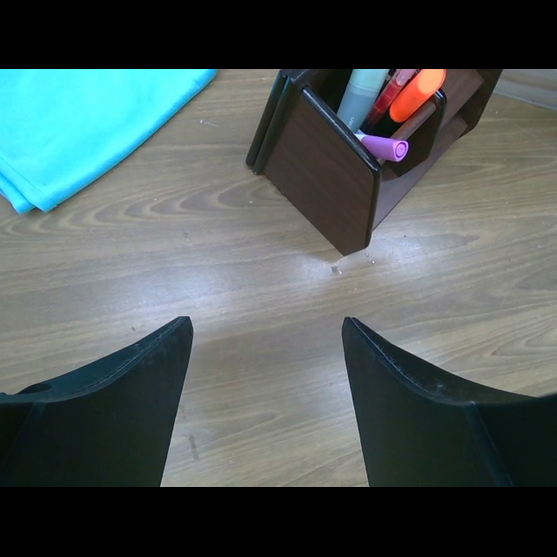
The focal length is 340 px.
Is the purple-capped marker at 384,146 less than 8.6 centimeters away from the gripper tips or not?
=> No
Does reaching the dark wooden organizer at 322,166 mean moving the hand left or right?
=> right
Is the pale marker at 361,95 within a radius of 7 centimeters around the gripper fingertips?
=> No
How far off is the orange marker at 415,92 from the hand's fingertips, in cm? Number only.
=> 17.6
